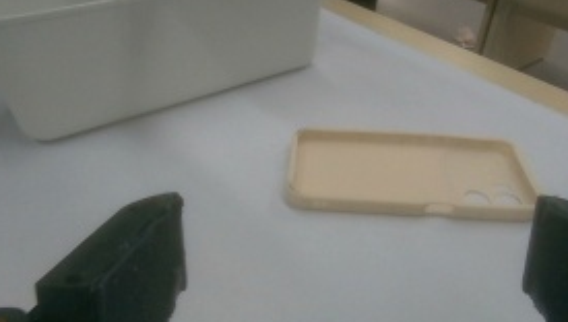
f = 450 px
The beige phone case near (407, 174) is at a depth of 31 centimeters.
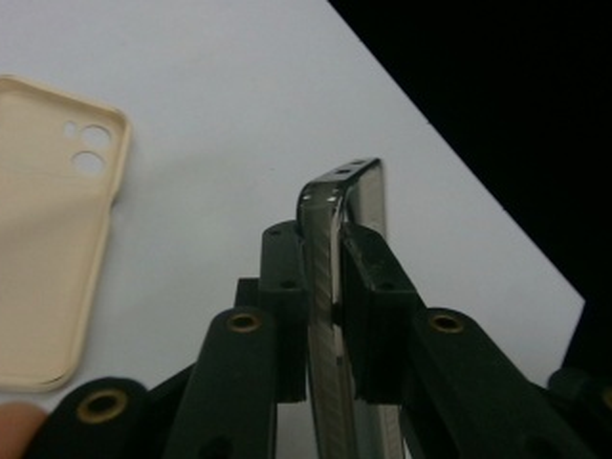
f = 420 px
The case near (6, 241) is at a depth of 20 centimeters.
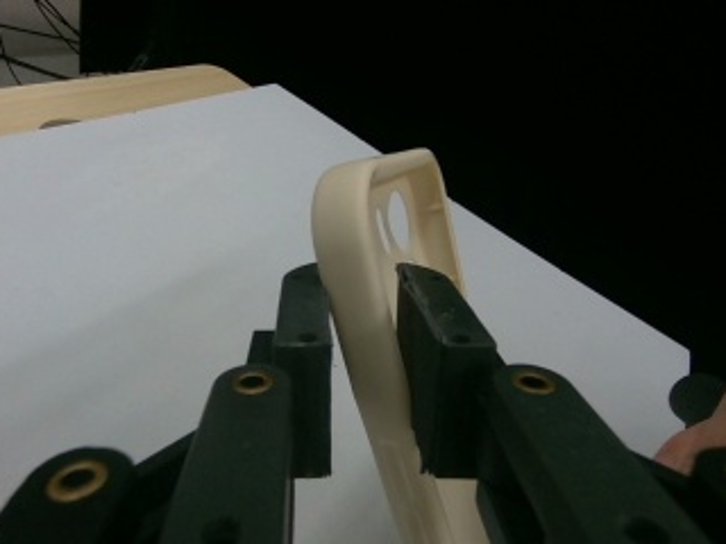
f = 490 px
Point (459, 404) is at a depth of 8 centimeters.
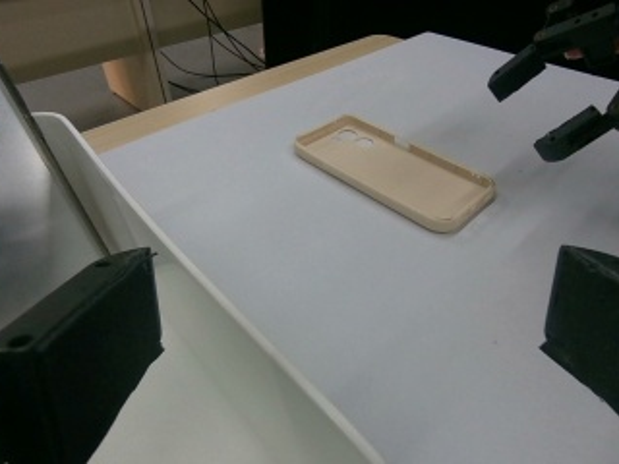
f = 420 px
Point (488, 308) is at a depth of 25 centimeters.
